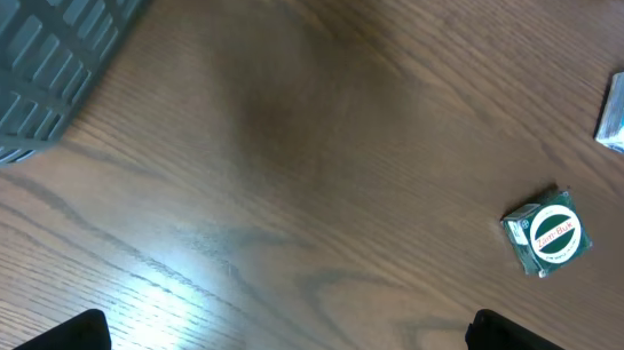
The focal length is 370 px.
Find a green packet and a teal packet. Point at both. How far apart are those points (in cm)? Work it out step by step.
Green packet: pixel (543, 227), depth ~ 35.0 cm
Teal packet: pixel (622, 135), depth ~ 35.7 cm
Gap across the image ~ 12.1 cm
Depth gap = 35.7 - 35.0 = 0.7 cm
Total distance = sqrt(gap across the image**2 + depth gap**2) = sqrt(12.1**2 + 0.7**2) = 12.1 cm
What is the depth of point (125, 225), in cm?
31.7
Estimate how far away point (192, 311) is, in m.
0.326
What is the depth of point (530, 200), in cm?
37.5
